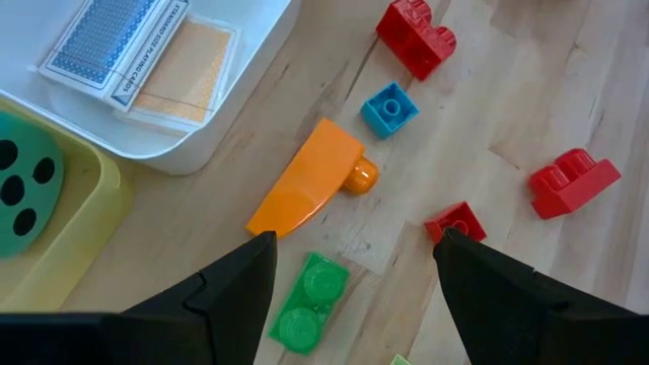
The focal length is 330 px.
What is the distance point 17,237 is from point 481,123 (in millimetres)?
348

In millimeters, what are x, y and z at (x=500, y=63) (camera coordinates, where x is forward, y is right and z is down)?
(310, 165, -116)

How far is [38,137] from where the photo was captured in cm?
19.0

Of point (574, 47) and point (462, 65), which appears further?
point (574, 47)

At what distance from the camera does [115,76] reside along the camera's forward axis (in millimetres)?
201

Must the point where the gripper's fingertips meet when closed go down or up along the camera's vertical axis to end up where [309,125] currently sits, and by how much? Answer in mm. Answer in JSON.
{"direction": "up", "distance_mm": 68}

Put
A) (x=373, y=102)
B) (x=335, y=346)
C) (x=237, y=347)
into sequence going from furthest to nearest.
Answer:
(x=373, y=102), (x=335, y=346), (x=237, y=347)

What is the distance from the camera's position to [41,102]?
218 mm

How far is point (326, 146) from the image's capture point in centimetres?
23.2

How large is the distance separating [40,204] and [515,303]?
0.849 ft

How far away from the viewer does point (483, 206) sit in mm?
278

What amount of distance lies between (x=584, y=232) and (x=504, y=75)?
0.160 meters

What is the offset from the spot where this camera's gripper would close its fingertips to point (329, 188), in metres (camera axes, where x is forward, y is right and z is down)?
(0.117, -0.009, -0.017)

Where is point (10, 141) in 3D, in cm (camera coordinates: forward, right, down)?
(17.2, -16.8, -2.3)

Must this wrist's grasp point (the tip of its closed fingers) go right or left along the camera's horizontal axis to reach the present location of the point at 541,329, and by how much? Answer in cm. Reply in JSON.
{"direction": "right", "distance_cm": 2.9}

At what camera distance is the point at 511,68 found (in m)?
0.311

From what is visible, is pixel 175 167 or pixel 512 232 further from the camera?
pixel 512 232

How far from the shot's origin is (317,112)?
0.269m

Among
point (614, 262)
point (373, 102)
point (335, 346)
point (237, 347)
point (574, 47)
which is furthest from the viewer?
point (574, 47)

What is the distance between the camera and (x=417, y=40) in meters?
0.265

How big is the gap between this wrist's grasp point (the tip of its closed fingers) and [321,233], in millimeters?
144

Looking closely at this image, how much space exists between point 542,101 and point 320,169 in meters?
0.234

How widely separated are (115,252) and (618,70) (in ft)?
1.597

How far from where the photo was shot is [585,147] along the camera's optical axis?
1.012ft

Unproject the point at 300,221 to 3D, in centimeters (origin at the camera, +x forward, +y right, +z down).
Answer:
(21.9, -1.8, 2.4)

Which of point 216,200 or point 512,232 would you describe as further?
point 512,232

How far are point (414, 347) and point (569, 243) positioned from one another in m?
0.168
